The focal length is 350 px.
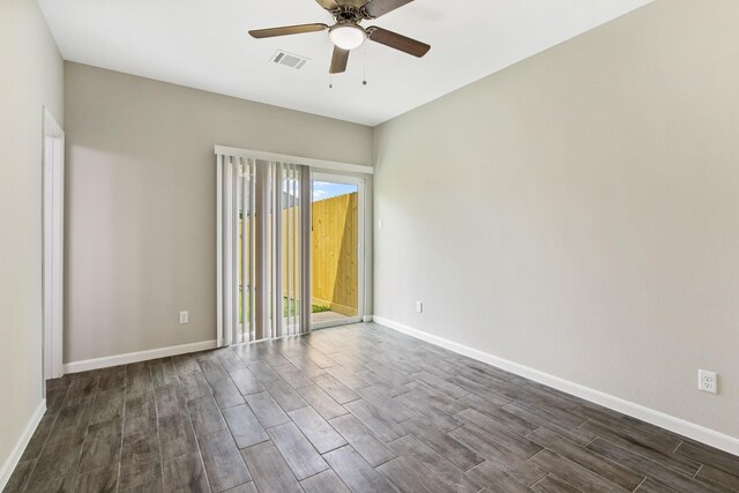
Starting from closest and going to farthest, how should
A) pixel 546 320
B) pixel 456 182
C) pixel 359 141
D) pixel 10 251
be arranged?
1. pixel 10 251
2. pixel 546 320
3. pixel 456 182
4. pixel 359 141

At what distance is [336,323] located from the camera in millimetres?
4688

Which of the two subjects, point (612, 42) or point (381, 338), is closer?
point (612, 42)

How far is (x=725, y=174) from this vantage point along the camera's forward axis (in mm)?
2012

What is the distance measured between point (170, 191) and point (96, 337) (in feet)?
4.95

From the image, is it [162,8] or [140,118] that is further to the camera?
[140,118]

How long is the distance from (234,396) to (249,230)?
186 cm

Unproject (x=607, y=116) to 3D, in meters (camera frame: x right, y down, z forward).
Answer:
(1.71, -0.93, 2.50)

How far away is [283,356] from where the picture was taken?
3541 mm

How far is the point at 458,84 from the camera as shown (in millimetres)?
3551

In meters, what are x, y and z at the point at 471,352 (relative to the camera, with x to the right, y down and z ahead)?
(1.03, 1.07, 3.52)

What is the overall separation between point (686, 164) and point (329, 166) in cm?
344

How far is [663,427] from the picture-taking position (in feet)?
7.32

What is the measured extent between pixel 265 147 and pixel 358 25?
7.59 ft

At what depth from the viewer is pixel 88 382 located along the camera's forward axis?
9.50 ft

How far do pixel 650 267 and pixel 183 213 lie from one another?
13.2 feet

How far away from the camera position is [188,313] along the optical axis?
3631 millimetres

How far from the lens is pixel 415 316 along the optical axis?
167 inches

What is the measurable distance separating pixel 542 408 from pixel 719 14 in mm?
2670

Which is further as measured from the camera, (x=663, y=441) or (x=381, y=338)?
(x=381, y=338)

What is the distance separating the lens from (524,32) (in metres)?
2.63

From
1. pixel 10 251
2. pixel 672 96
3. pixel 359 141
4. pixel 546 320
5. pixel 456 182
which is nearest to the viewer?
pixel 10 251

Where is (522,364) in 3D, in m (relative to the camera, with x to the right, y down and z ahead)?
(1.35, 1.04, 3.08)
